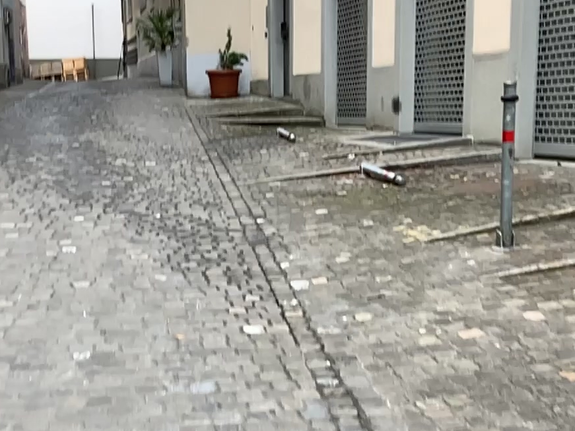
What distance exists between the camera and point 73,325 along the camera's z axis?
4450mm

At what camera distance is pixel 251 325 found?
14.7ft

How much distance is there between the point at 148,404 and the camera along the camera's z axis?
3556 millimetres

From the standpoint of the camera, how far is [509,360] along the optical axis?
403 cm
